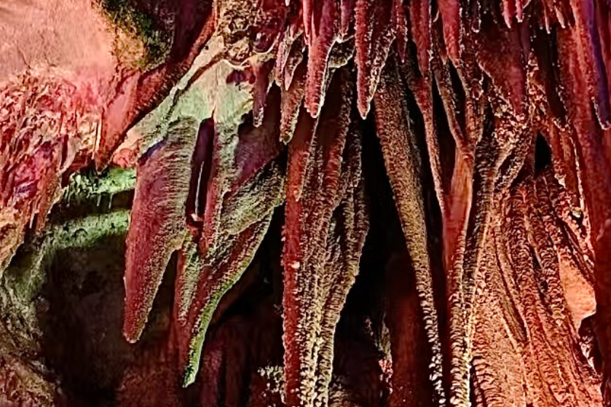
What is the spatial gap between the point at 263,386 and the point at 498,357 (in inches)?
50.8

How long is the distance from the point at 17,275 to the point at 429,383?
8.20ft

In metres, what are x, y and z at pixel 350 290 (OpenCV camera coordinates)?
(0.26, 0.51, 6.62)

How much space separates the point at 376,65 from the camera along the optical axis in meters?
5.15

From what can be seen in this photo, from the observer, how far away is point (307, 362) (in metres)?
5.62

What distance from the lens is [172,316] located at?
6.55 metres

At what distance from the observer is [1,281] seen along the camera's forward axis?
6.24m

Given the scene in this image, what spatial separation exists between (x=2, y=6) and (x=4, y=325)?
219 centimetres

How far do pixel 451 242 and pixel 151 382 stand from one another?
1986 millimetres

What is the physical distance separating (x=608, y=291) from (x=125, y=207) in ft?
10.1

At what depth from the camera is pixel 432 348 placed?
549cm

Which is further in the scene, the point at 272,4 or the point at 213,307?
the point at 213,307

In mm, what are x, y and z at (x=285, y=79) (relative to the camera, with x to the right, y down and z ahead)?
(-96, -580, 5307)

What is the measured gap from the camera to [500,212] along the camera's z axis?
5998 mm

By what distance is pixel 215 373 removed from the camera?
6545 millimetres

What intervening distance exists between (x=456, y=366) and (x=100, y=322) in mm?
2610

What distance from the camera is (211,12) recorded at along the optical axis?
16.1 feet

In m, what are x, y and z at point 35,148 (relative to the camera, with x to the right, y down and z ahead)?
(-1.32, -0.27, 5.52)

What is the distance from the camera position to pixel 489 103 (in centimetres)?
551

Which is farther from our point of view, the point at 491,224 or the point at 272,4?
the point at 491,224

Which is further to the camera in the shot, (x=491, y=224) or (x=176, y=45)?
(x=491, y=224)
